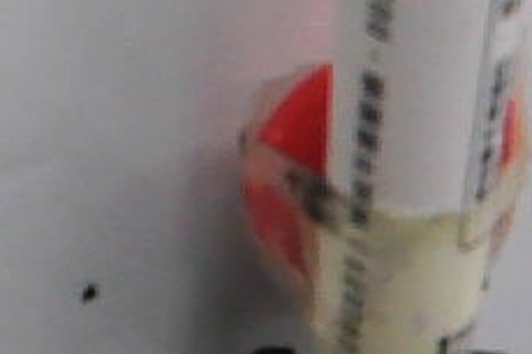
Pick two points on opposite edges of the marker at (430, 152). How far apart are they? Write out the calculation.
Actual size ≈ 1.5 cm
Endpoints: (329, 145), (502, 158)
Size in the image = √((502 − 329)² + (158 − 145)²) = 173 px
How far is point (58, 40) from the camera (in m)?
0.105
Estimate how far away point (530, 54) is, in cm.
12.5
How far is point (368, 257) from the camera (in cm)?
9.8
